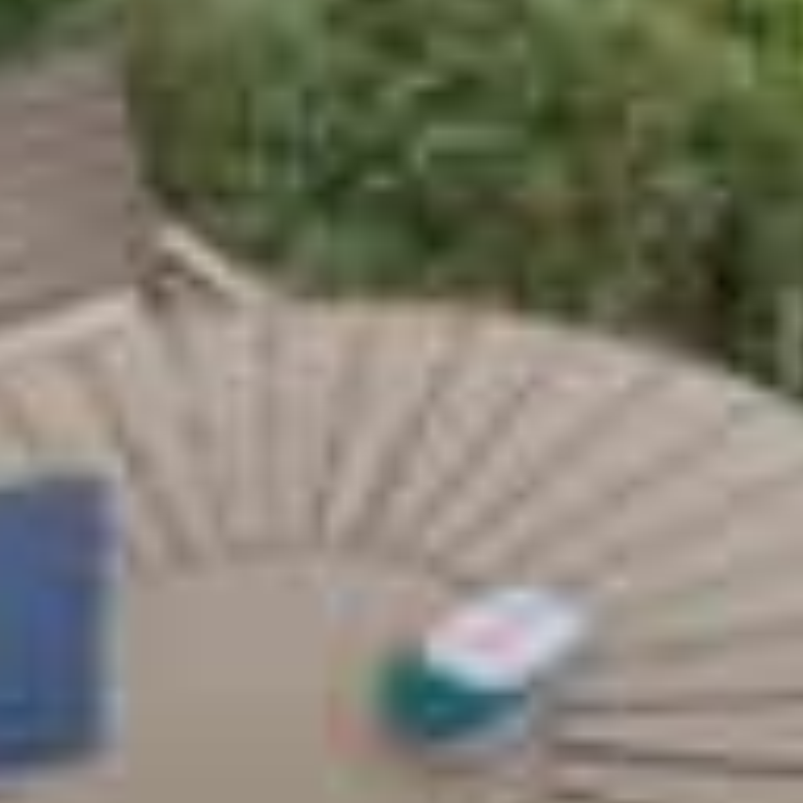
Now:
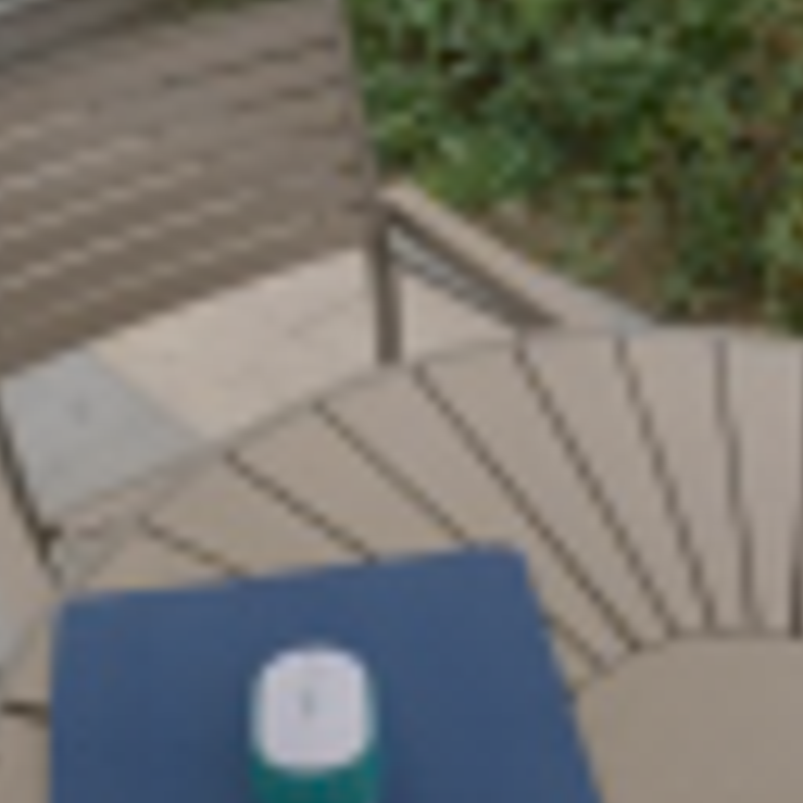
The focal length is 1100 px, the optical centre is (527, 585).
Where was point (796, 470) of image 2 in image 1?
[414, 411]
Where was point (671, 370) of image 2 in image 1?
[314, 334]
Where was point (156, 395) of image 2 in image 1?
hidden
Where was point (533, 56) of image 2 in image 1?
[392, 148]
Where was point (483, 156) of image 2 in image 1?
[342, 249]
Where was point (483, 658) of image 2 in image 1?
[35, 564]
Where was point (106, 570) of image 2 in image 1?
out of view
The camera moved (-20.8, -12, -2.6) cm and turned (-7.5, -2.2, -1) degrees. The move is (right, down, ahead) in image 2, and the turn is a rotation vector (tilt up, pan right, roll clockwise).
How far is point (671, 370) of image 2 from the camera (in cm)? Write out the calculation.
Same point in image 1: (314, 334)
Lens distortion: small
With the camera's turn undone = (314, 334) rotated by (7.5, 2.2, 1) degrees = (356, 176)
Disparity in x = 356 - 671 = -315 px
Pixels from centre = 356 - 527 = -171 px
Depth = (focal length * move right - pixels from centre * move ahead) / disparity = (1100 * (-20.8) - (-171) * (-2.6)) / (-315) = (-22880 - 444.6) / (-315) = -23324.6 / (-315) = 74.0 cm
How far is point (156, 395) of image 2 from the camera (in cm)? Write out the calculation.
Same point in image 1: hidden, so can't triangulate
Estimated depth: about 183.7 cm
